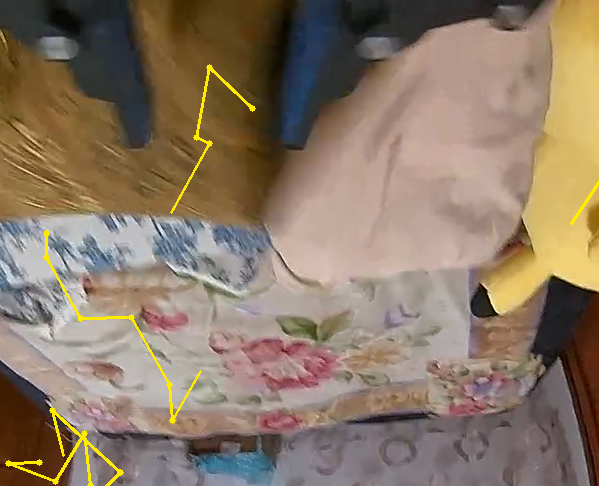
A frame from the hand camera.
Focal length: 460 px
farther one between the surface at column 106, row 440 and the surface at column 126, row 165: the surface at column 106, row 440
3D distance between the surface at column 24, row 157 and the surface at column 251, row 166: 0.122m
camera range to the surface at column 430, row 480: 1.673m
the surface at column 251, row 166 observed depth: 0.197m
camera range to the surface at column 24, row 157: 0.206m
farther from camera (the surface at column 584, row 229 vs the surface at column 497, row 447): the surface at column 497, row 447
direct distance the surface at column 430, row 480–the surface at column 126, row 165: 1.890m
